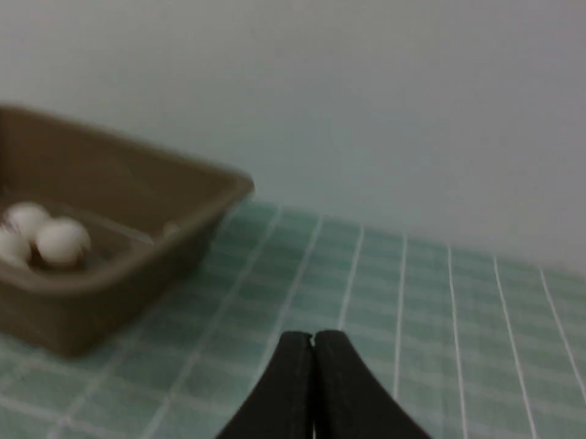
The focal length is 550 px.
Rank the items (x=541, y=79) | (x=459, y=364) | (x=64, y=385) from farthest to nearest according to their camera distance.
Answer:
(x=541, y=79) > (x=459, y=364) > (x=64, y=385)

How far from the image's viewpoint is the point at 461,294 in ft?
1.743

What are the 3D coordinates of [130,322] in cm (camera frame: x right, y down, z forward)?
(-12.3, 7.9, 42.1)

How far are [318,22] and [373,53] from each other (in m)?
0.060

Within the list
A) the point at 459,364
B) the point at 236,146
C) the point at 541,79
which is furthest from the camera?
the point at 236,146

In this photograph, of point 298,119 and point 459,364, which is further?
point 298,119

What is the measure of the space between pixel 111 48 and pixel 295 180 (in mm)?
241

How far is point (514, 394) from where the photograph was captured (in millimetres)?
416

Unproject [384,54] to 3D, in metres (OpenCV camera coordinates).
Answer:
(0.088, -0.158, 0.532)

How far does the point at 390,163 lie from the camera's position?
58.4cm

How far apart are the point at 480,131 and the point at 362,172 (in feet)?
0.412

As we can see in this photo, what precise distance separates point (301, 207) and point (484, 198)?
198 mm

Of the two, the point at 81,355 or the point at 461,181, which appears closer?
the point at 81,355

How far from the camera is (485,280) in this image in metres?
0.562

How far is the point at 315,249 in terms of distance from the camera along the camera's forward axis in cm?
56.7

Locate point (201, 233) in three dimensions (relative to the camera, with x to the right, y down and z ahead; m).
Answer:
(-0.072, 0.011, 0.439)

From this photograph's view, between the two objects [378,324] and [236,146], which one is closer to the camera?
[378,324]

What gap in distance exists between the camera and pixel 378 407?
83 mm

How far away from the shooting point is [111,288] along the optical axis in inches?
12.68

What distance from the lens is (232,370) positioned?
39.3 cm

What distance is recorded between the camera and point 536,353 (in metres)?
0.465

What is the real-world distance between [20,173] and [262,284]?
272 millimetres

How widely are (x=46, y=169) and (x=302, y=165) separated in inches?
10.22
